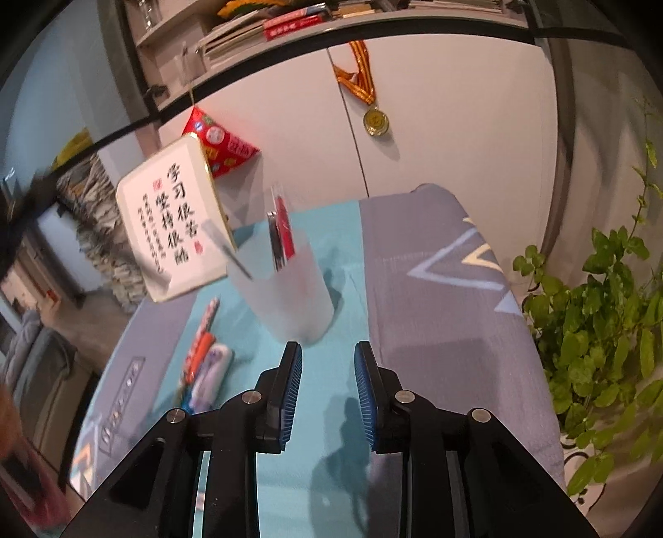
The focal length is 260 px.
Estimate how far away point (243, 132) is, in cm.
52.0
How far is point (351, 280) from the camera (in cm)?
29.4
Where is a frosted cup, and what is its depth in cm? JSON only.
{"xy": [291, 299], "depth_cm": 20.4}
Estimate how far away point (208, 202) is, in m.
0.340
